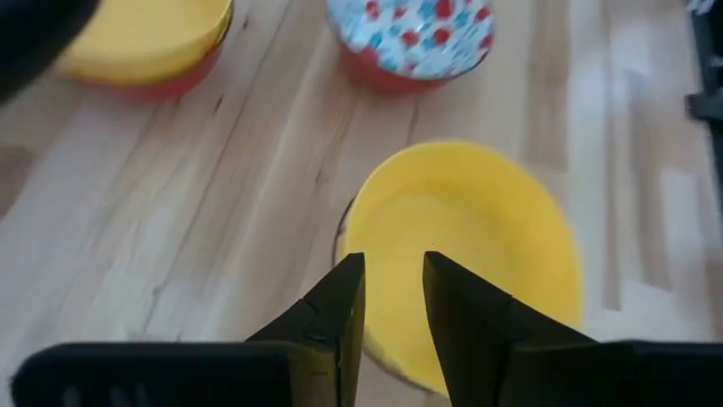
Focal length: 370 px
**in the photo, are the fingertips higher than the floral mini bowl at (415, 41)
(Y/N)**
N.

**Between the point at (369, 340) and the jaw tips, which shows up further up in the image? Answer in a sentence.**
The jaw tips are further up in the image.

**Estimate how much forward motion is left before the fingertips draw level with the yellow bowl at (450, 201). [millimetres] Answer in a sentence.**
Projected onto the approach axis, the distance from the fingertips to the yellow bowl at (450, 201) comes to 109 mm.

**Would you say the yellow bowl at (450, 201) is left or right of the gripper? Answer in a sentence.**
Horizontally, the yellow bowl at (450, 201) is offset from the gripper to the right.

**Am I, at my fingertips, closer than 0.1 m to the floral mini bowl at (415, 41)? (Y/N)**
N.

